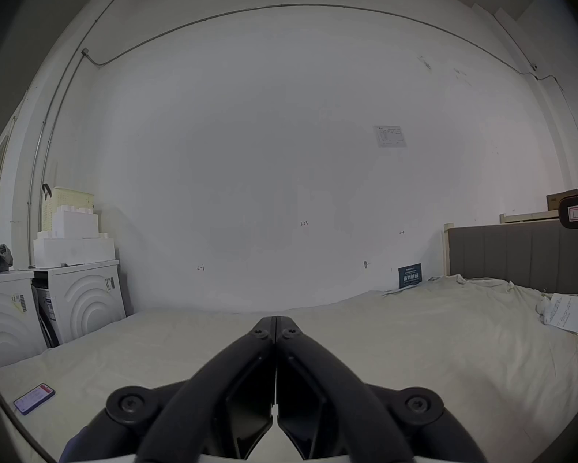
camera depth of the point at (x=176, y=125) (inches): 47.3
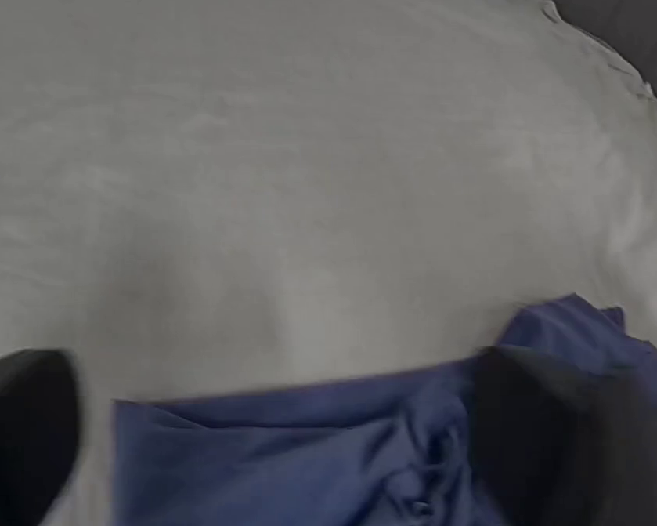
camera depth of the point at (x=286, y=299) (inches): 12.3
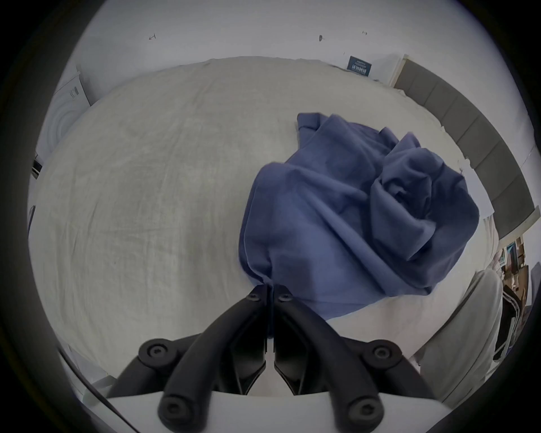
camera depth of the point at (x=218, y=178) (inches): 7.2
